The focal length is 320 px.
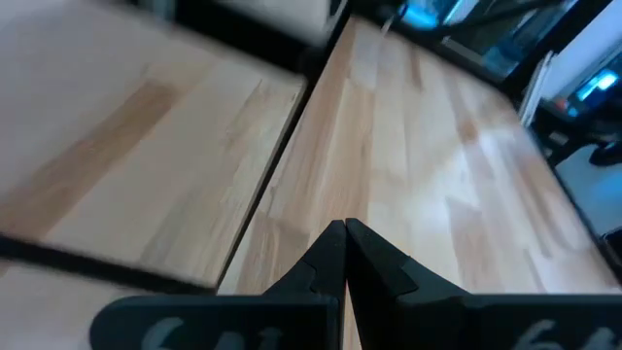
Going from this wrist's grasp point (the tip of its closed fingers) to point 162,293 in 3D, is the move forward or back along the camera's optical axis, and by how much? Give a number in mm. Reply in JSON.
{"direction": "forward", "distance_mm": 48}

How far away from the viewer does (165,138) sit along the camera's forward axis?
0.223 metres

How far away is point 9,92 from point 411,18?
684 mm

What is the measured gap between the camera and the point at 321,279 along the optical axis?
0.064m

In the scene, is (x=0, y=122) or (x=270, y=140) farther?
(x=270, y=140)

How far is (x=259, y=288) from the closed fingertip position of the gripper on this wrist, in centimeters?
9.3

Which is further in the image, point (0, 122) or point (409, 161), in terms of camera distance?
point (409, 161)

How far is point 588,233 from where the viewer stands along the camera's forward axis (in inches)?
16.34

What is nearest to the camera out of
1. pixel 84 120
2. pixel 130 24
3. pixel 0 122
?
pixel 0 122

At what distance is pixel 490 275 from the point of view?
0.900 ft

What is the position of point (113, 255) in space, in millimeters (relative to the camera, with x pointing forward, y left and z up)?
(159, 102, -39)

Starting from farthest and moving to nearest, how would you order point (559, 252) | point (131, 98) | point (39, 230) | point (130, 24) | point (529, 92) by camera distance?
point (529, 92) > point (559, 252) > point (130, 24) > point (131, 98) > point (39, 230)

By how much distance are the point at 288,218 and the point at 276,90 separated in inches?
6.20

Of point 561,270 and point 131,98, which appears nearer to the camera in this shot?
point 131,98

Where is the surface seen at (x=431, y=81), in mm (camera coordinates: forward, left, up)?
(560, -211, 173)

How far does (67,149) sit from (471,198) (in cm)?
36.4

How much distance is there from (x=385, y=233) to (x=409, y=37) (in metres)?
0.564

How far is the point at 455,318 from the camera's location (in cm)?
3.8

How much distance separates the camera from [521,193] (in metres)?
0.412

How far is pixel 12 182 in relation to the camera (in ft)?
0.528

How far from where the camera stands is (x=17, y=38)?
0.227 meters

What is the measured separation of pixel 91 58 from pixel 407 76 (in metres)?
0.442

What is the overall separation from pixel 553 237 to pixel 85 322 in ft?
1.477

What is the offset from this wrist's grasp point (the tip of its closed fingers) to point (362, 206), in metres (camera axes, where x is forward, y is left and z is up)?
(0.154, -0.030, -0.005)

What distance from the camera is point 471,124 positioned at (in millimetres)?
501

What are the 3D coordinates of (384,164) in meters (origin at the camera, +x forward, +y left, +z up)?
(0.320, -0.071, 0.013)

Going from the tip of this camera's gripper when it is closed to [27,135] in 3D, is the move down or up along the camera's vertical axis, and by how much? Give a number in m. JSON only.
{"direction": "up", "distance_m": 0.043}
